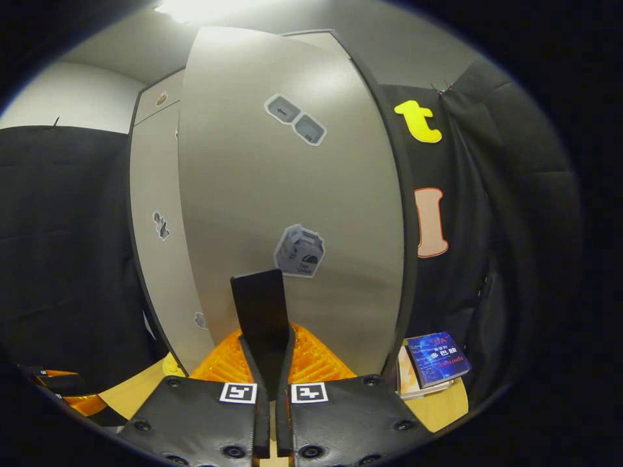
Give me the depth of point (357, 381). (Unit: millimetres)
around 64 millimetres
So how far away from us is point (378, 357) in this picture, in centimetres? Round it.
around 28 centimetres
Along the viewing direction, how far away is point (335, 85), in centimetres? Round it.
around 21 centimetres
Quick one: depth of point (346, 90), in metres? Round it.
around 0.21 metres
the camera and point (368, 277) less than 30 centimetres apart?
yes
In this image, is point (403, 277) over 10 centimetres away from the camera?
yes
